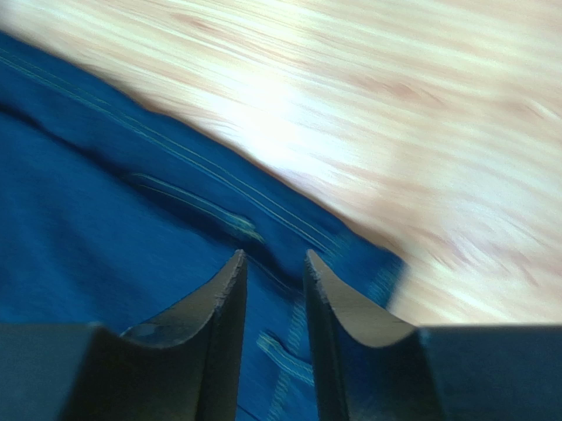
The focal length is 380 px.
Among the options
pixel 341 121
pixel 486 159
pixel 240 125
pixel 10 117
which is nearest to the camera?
pixel 486 159

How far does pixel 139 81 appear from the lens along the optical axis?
0.28m

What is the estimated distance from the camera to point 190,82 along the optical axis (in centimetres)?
26.9

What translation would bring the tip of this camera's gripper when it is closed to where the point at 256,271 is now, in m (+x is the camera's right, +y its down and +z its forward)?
(-0.015, 0.026, 0.116)

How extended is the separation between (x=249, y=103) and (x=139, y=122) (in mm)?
87

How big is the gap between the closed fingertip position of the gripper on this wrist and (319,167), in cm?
11.4

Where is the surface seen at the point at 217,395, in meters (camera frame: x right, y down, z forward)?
(-0.013, 0.038, 0.077)

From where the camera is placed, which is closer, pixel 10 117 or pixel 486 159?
pixel 486 159

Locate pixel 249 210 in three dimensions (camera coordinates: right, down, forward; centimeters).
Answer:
(-2.2, 0.0, 26.7)

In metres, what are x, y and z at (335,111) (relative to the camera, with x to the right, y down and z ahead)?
(0.034, -0.063, 0.240)

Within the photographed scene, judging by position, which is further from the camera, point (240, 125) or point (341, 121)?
point (240, 125)

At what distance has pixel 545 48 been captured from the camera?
0.646 feet

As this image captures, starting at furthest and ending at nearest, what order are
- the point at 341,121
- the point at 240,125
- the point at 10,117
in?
the point at 10,117
the point at 240,125
the point at 341,121

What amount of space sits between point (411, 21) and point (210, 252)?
0.20 metres

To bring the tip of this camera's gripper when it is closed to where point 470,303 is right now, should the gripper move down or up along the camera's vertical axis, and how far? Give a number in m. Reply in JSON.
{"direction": "down", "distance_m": 0.042}

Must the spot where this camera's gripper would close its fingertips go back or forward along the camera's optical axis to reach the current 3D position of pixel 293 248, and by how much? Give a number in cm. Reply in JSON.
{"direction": "forward", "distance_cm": 11.0}

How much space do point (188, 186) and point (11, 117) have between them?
172 mm

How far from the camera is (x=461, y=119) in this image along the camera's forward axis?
21.7cm

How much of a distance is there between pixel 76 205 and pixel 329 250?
20.5 cm

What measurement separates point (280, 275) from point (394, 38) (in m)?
0.17

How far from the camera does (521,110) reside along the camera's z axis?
206 millimetres

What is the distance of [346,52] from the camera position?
0.23 metres

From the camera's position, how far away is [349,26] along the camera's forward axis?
0.23m

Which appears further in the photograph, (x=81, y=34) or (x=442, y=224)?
(x=81, y=34)

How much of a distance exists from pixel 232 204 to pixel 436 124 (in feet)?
0.47

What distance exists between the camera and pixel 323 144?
24.7 cm

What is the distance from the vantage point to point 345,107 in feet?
0.78
